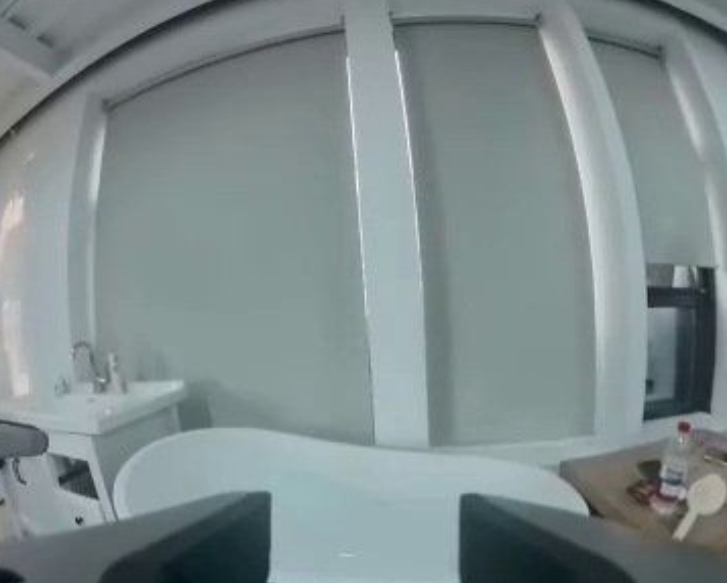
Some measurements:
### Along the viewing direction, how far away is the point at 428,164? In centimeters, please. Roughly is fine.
Roughly 132 cm.

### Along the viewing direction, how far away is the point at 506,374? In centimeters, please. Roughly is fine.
Roughly 121 cm.

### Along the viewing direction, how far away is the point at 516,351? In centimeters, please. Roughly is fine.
Roughly 122 cm.

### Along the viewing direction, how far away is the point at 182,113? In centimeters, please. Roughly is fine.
Roughly 150 cm.

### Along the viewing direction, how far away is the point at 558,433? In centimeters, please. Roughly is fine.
Roughly 116 cm.

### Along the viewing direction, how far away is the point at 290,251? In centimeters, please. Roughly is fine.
Roughly 135 cm.

